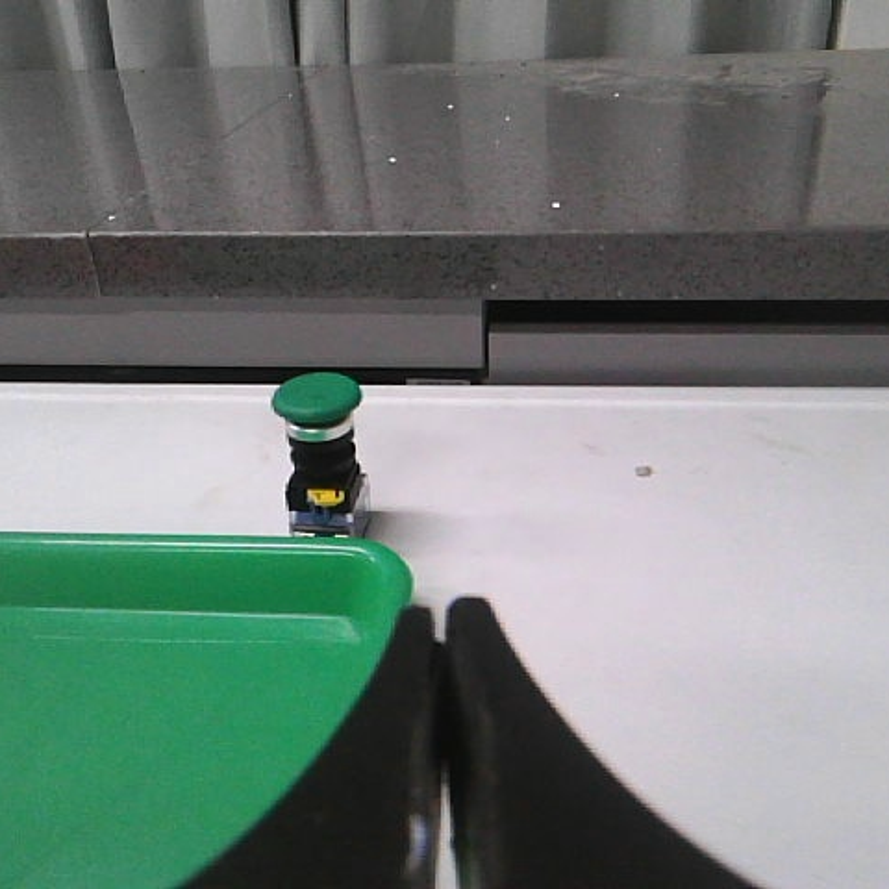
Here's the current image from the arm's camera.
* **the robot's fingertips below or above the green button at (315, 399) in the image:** below
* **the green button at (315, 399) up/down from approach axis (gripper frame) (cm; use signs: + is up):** -5.4
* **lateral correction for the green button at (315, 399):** left
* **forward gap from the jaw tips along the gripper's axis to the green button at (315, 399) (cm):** 26.3
